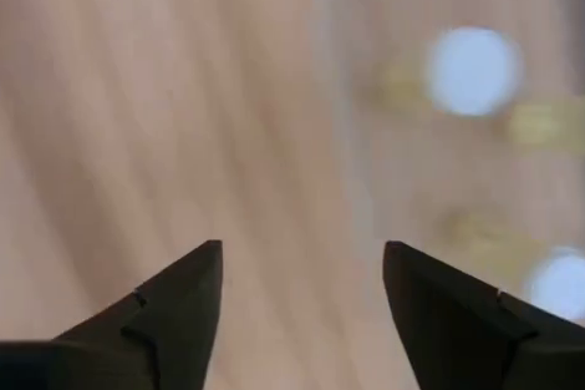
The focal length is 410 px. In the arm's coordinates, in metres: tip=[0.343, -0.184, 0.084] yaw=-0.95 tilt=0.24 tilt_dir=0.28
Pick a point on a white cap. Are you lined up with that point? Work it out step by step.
White cap: at (473, 74)
Where the gripper would land: (277, 200)
Error right in the image ~ 0.054 m
Error up in the image ~ 0.051 m
Image right, in the arm's axes = (cos(yaw), sin(yaw)) = (cos(-0.95), sin(-0.95)) = (0.582, -0.813)
Image up, in the arm's axes = (-sin(yaw), cos(yaw)) = (0.813, 0.582)
Move = error right * image right + error up * image up = 0.054 * (0.582, -0.813) + 0.051 * (0.813, 0.582) = (0.073, -0.014) m
New position = tip + move = (0.343, -0.184) + (0.073, -0.014) = (0.416, -0.198) m
Length of the move = sqrt(0.073**2 + (-0.014)**2) = 0.074 m
Lined up (within 0.02 m)? 0.074 >= 0.02, so no
